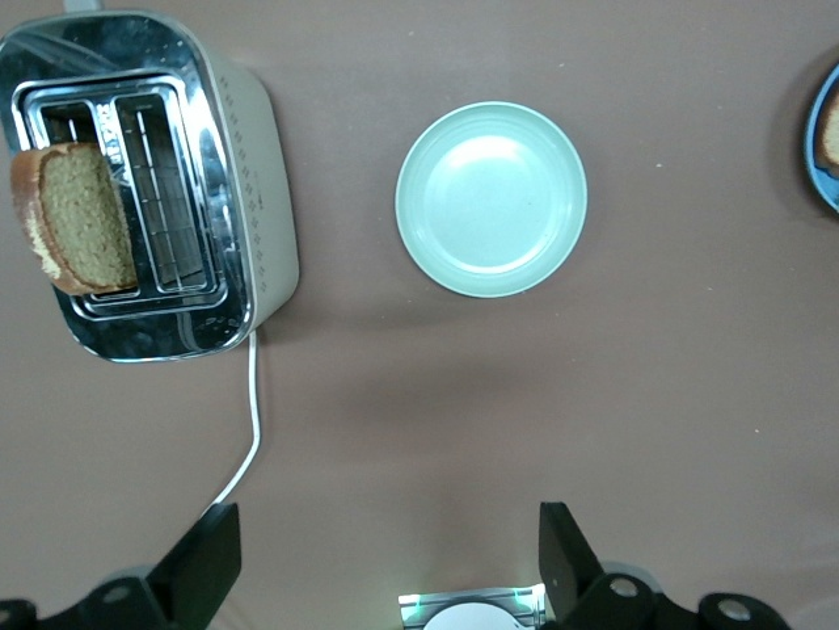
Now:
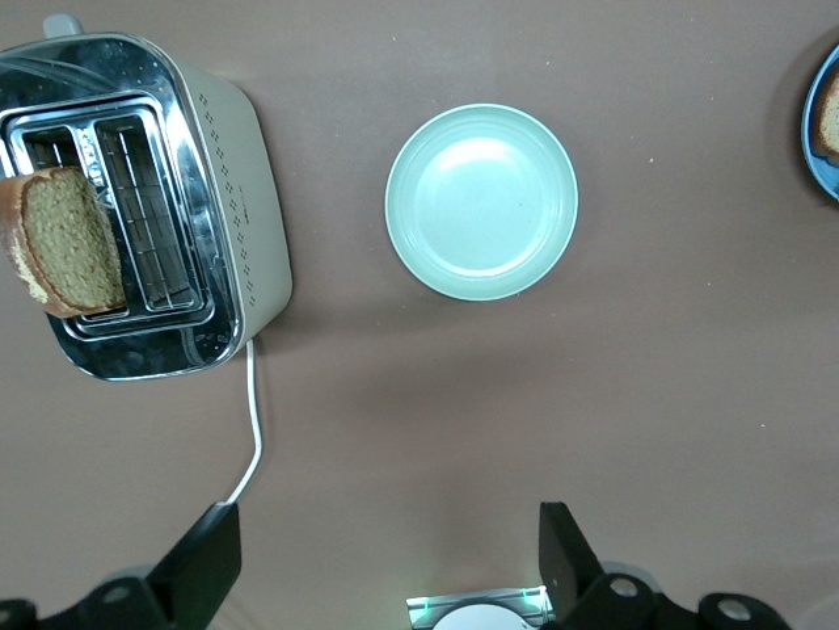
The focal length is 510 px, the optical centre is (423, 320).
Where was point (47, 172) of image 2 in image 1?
[65, 147]
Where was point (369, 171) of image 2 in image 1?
[380, 164]
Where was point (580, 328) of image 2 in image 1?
[583, 329]
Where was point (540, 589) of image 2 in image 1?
[533, 589]
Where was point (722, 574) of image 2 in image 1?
[713, 578]
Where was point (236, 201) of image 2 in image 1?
[252, 186]
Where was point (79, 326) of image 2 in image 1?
[87, 305]
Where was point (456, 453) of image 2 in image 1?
[456, 450]
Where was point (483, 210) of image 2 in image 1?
[492, 208]
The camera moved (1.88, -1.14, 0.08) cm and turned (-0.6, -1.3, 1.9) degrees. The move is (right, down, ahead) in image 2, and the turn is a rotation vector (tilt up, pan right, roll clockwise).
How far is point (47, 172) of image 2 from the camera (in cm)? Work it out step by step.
Match in image 1: (65, 147)
Lens distortion: small
With the camera's turn undone = (65, 147) rotated by (0.6, 1.3, -1.9) degrees = (75, 155)
Disparity in x = 75 - 47 = 28 px
Pixels from centre = 75 - 423 = -348 px
Depth = (focal length * move right - pixels from centre * move ahead) / disparity = (510 * 1.88 - (-348) * 0.08) / 28 = (958.8 - (-27.84)) / 28 = 986.64 / 28 = 35.2 cm
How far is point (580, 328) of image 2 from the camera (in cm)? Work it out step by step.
Match in image 1: (583, 329)
Lens distortion: small
With the camera's turn undone = (583, 329) rotated by (0.6, 1.3, -1.9) degrees = (596, 318)
Disparity in x = 596 - 580 = 16 px
Pixels from centre = 596 - 423 = 173 px
Depth = (focal length * move right - pixels from centre * move ahead) / disparity = (510 * 1.88 - 173 * 0.08) / 16 = (958.8 - 13.84) / 16 = 944.96 / 16 = 59.1 cm
